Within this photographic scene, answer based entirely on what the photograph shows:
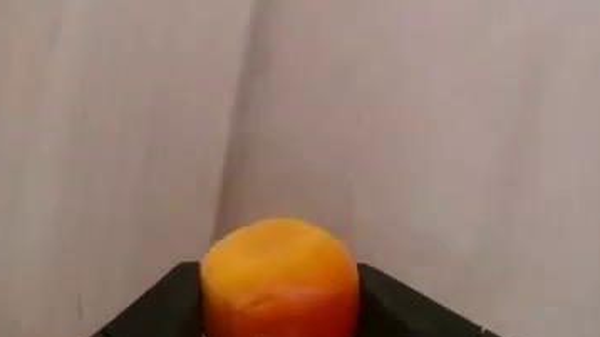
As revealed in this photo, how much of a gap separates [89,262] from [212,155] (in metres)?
0.04

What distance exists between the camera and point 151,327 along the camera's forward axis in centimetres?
7.3

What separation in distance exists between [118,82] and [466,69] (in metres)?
0.09

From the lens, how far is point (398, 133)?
0.449ft

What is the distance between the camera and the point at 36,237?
12.5 cm

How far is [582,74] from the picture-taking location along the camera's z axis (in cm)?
14.3

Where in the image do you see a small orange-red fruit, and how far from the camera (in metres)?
(279,294), 0.085 metres

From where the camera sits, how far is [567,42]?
143mm

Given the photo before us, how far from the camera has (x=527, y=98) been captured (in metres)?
0.14

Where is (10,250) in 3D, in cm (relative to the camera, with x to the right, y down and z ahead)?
(-7.1, 2.0, 12.4)

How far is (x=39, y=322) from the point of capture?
0.407ft

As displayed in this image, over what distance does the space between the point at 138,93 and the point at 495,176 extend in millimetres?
89

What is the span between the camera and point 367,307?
0.297 feet

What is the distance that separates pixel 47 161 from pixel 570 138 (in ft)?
0.42

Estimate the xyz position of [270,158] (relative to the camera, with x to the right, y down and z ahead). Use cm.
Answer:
(-0.8, -0.2, 13.3)
